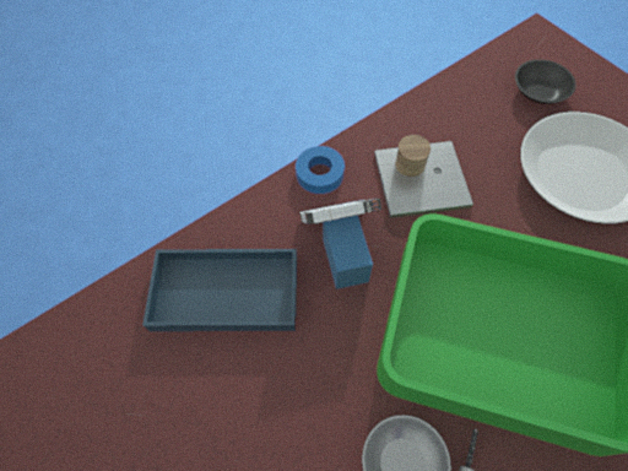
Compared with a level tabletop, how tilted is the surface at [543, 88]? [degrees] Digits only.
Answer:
0
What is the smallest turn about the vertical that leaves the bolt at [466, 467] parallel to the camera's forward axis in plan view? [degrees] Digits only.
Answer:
23
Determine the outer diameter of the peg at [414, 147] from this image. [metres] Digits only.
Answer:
0.04
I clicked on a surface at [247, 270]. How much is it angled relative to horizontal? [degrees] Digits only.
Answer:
0
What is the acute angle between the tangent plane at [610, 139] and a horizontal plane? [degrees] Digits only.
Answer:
36
